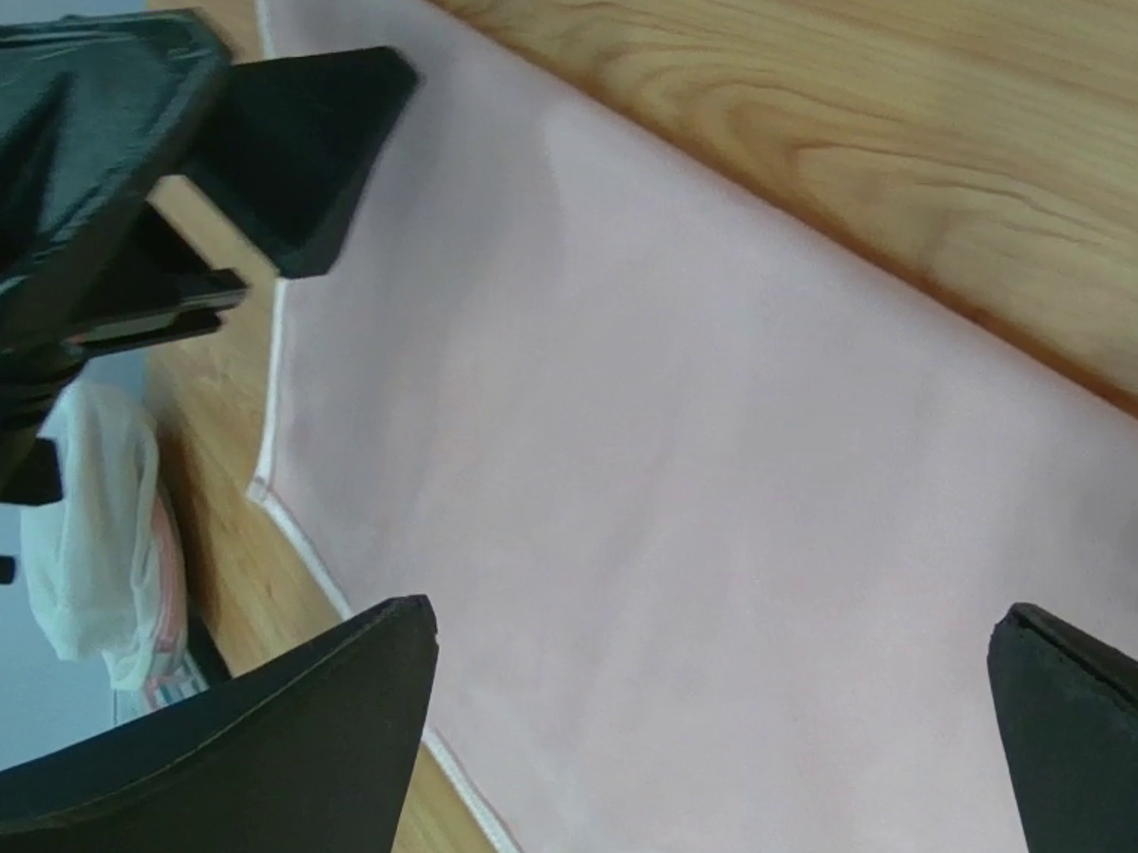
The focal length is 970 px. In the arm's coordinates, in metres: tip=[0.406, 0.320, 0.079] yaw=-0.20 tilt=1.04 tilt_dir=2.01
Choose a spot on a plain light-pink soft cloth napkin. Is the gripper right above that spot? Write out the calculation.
Plain light-pink soft cloth napkin: at (718, 477)
Spot straight below the gripper: (931, 568)
Gap right in the picture ~ -0.059 m
Gap up in the picture ~ 0.015 m
Picture right, in the arm's axes = (cos(yaw), sin(yaw)) = (cos(-0.20), sin(-0.20)) = (0.980, -0.199)
Picture up, in the arm's axes = (-sin(yaw), cos(yaw)) = (0.199, 0.980)
Move = gap right * picture right + gap up * picture up = -0.059 * (0.980, -0.199) + 0.015 * (0.199, 0.980) = (-0.055, 0.026) m
Target = tip + move = (0.406, 0.320) + (-0.055, 0.026) = (0.351, 0.346) m
Length of the move = sqrt((-0.055)**2 + 0.026**2) = 0.061 m
Lined up (within 0.02 m)? 0.061 >= 0.02, so no
